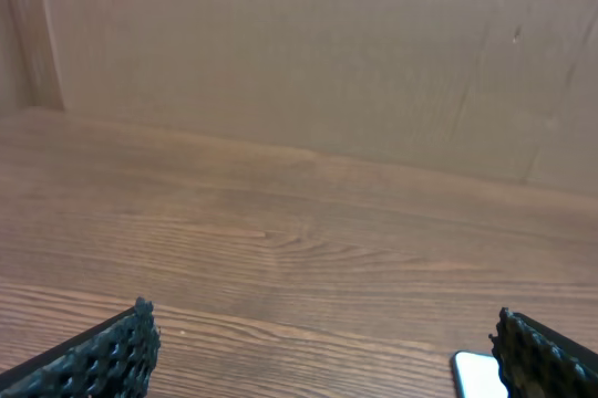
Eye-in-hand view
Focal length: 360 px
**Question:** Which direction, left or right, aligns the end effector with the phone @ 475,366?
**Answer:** right

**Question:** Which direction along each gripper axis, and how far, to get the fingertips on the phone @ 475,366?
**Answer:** 11.5 centimeters right, 16.8 centimeters down and 12.3 centimeters forward

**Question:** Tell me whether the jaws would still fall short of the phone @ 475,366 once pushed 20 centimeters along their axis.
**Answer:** no

